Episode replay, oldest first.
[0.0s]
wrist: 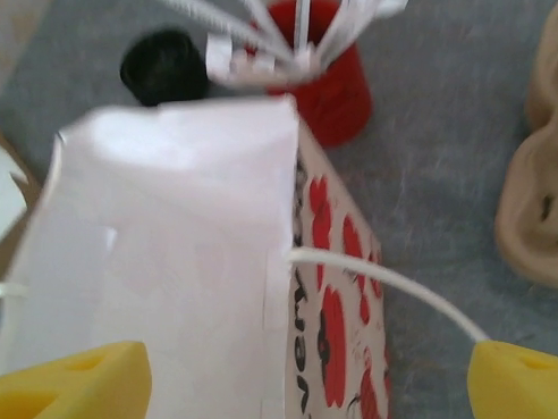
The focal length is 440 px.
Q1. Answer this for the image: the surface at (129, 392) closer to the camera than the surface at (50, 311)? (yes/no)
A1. Yes.

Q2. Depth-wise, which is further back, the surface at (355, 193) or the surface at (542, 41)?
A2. The surface at (355, 193).

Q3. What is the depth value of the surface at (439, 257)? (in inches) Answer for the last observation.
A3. 15.1 inches.

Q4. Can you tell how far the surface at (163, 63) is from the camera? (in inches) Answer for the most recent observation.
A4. 20.1 inches.

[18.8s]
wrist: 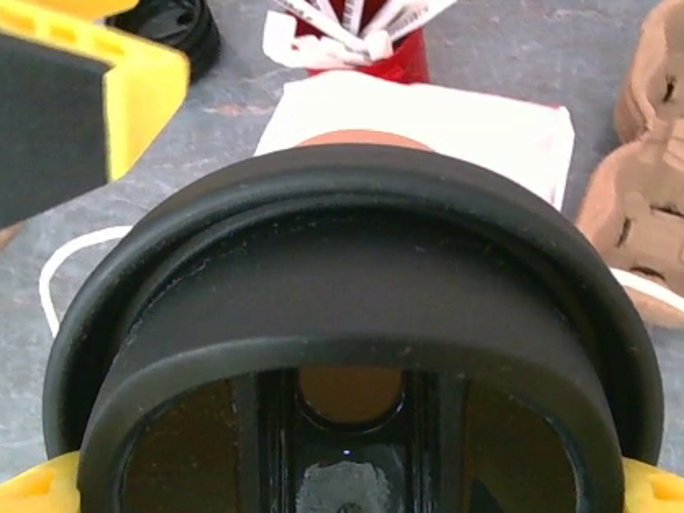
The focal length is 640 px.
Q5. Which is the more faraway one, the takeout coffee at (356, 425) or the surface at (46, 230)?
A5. The surface at (46, 230).

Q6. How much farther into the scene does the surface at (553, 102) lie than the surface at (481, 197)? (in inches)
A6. 17.0 inches.

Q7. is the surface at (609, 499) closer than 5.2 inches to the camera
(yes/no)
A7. Yes.

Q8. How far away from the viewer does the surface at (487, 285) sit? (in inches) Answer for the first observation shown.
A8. 14.2 inches.

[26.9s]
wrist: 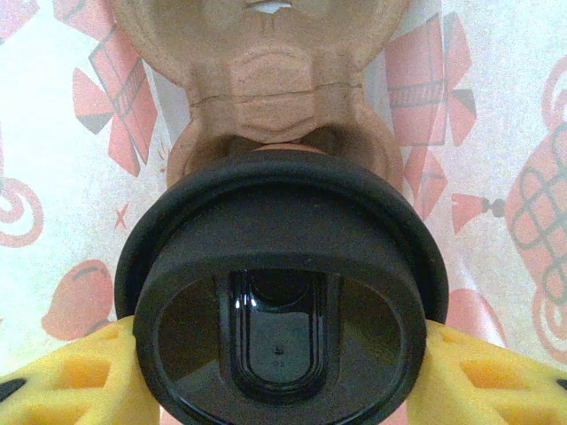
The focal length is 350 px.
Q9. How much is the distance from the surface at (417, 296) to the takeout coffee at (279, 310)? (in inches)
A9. 1.2 inches.

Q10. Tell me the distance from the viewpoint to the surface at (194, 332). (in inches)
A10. 3.1 inches.

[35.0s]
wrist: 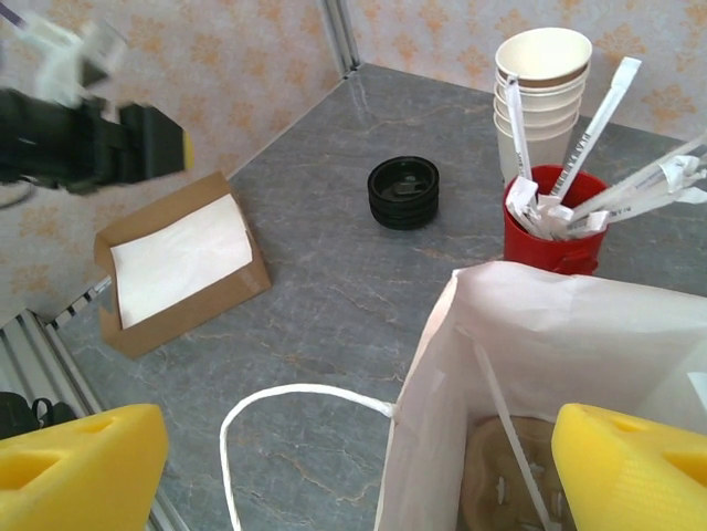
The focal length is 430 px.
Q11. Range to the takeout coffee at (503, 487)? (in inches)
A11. 14.2 inches.

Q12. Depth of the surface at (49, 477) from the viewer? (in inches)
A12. 2.5 inches.

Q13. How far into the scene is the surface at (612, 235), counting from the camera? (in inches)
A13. 19.2 inches.

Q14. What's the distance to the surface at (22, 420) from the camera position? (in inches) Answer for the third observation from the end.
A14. 20.8 inches.

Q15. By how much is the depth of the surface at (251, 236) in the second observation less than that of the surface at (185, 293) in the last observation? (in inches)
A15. 19.5 inches.

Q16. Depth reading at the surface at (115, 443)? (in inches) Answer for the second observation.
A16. 2.8 inches.

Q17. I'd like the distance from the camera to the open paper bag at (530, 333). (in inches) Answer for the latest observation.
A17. 8.6 inches.

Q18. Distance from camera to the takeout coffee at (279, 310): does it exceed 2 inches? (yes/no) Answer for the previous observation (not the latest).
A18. Yes.

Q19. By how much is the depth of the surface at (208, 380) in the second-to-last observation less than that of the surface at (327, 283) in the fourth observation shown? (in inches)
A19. 18.4 inches.

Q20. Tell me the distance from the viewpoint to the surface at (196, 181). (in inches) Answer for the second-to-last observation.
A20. 3.1 inches.

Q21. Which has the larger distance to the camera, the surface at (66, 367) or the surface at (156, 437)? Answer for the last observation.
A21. The surface at (66, 367).

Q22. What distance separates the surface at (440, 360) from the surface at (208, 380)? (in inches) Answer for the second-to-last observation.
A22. 2.0 inches.

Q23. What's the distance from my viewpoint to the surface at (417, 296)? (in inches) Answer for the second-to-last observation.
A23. 2.9 inches.

